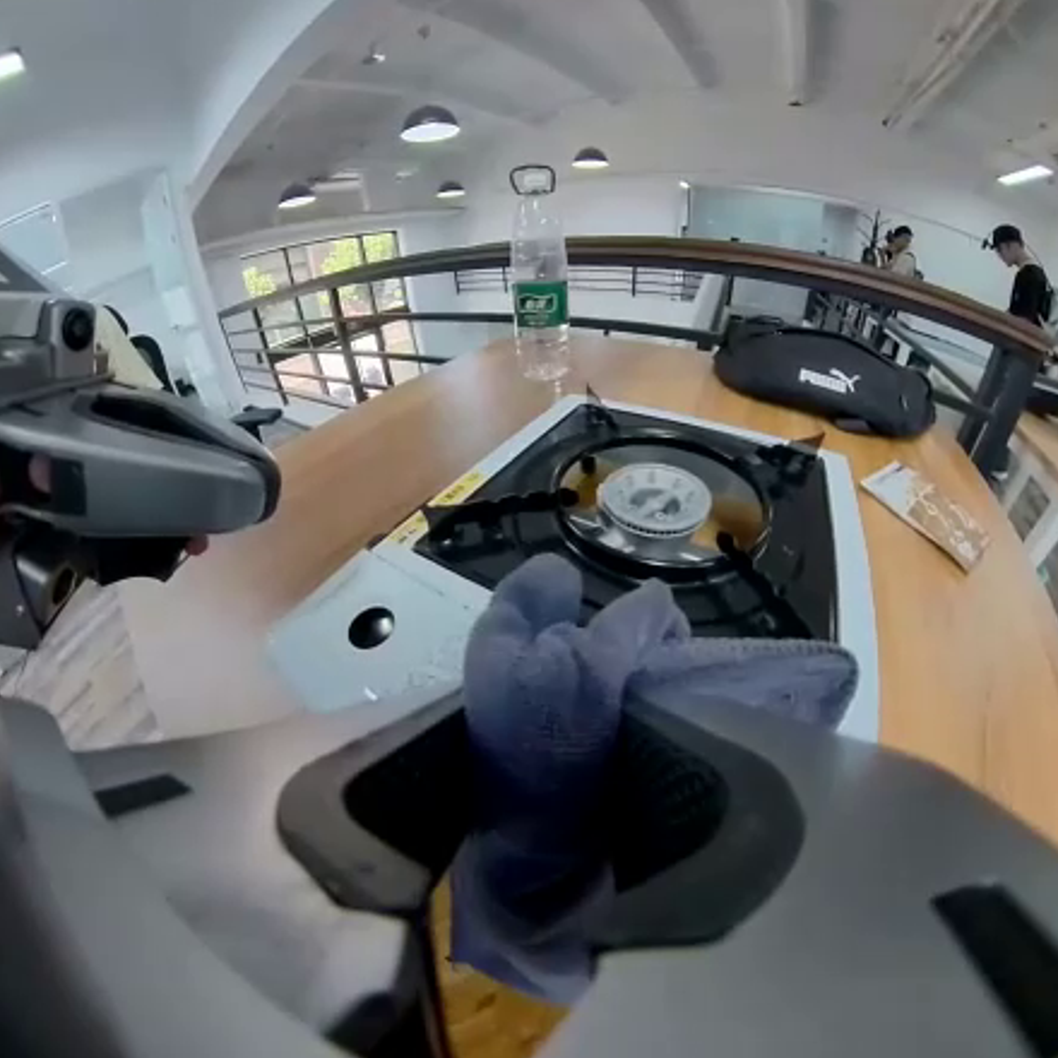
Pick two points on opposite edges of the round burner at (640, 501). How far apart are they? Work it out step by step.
Actual span ≈ 6.8 cm
Edge pixels: (599, 501), (710, 501)
Span in pixels = 710 − 599 = 111 px
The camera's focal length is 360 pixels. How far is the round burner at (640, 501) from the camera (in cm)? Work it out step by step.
Distance = focal length × actual span ÷ span in pixels = 360 × 6.8 ÷ 111 = 22.1 cm
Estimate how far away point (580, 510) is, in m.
0.208
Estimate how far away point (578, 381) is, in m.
0.601
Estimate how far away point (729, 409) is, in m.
0.501
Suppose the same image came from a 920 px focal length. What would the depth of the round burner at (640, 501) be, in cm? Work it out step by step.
Distance = focal length × actual span ÷ span in pixels = 920 × 6.8 ÷ 111 = 56.4 cm
